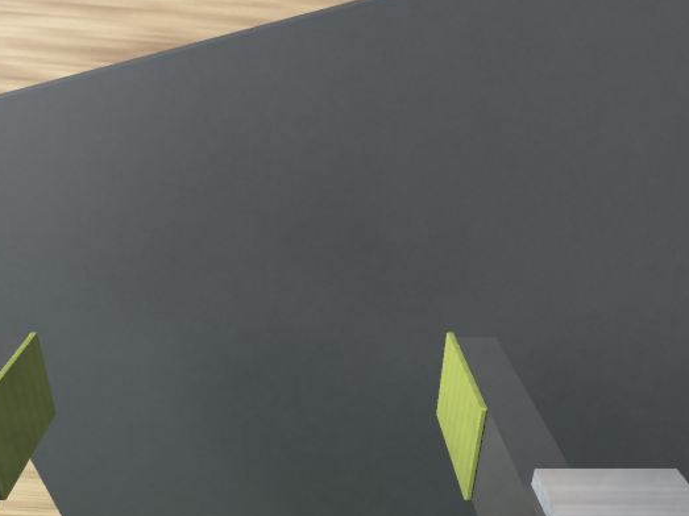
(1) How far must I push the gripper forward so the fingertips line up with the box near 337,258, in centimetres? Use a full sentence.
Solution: Ignoring sideways offset, the box near 337,258 is ahead of the fingertips along the gripper's pointing direction by 2.6 centimetres.
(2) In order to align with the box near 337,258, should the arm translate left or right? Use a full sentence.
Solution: Compared with the jaws, the box near 337,258 is off to the right.
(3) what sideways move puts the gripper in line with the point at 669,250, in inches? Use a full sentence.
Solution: Seen from the wrist camera, the point at 669,250 is offset from the fingertips by 3.5 inches to the right.
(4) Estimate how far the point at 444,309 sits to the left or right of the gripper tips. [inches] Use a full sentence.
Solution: Lining my fingers up with the point at 444,309 takes a sideways move of 1.7 inches to the right.
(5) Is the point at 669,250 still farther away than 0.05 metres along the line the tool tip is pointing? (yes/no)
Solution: no
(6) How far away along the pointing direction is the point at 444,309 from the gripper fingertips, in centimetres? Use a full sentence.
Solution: Depth-wise, along the approach, the point at 444,309 lies in front of the fingers by 2.5 centimetres.
